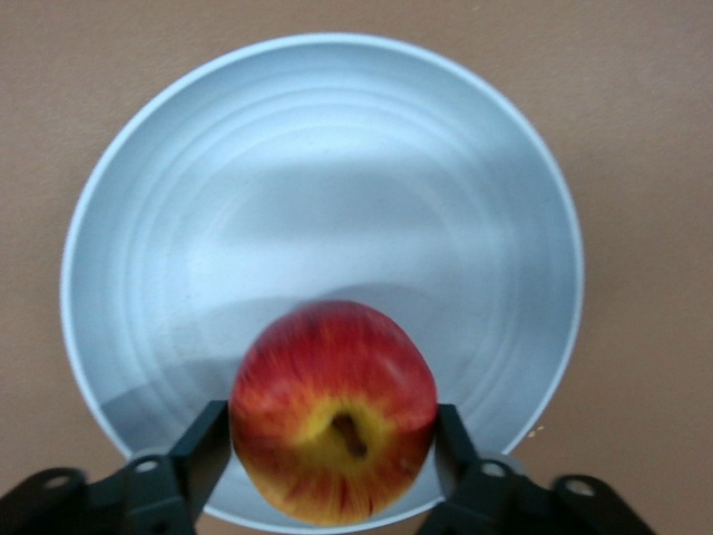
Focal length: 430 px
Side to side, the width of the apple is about 6 centimetres.
